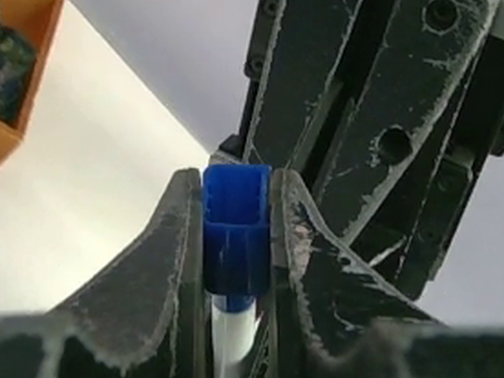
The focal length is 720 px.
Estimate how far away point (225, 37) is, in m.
0.742
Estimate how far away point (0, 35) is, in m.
0.488
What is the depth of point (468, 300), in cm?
79.1
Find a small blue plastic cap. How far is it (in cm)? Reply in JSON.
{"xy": [236, 218], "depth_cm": 12.1}
